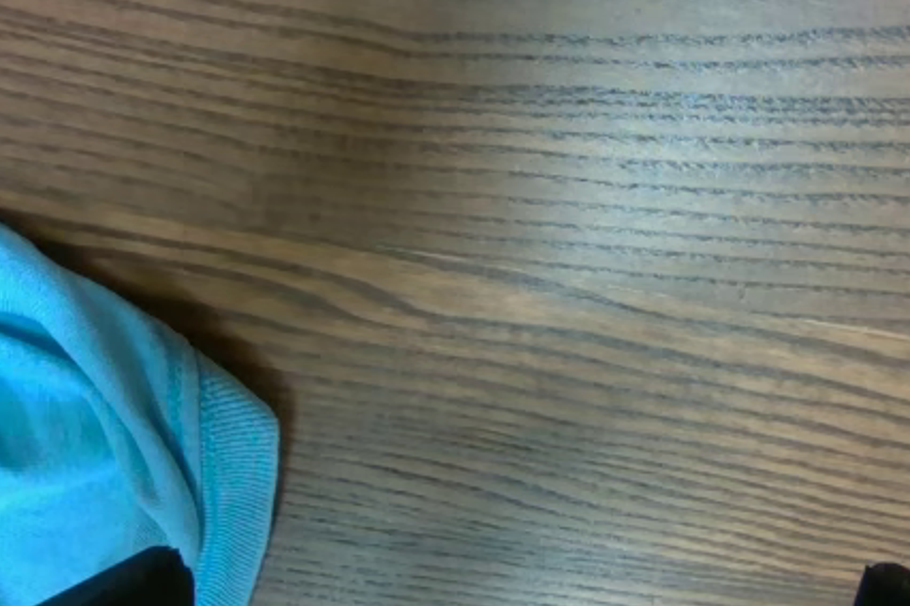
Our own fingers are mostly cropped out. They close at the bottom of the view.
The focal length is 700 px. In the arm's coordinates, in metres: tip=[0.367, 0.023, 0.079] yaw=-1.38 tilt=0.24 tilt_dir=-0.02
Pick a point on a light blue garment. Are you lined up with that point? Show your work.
Light blue garment: pixel (58, 444)
Going straight down, the gripper lands at: (505, 400)
Offset right in the image ≈ -0.111 m
Offset up in the image ≈ -0.008 m
Image right, in the arm's axes = (cos(yaw), sin(yaw)) = (cos(-1.38), sin(-1.38)) = (0.190, -0.982)
Image up, in the arm's axes = (-sin(yaw), cos(yaw)) = (0.982, 0.190)
Move = offset right × image right + offset up × image up = -0.111 × (0.190, -0.982) + (-0.008) × (0.982, 0.190) = (-0.029, 0.107) m
Target = tip + move = (0.367, 0.023) + (-0.029, 0.107) = (0.338, 0.130) m
Distance to move = √((-0.029)² + 0.107²) = 0.111 m
Lined up (within 0.02 m)? 0.111 ≥ 0.02, so no
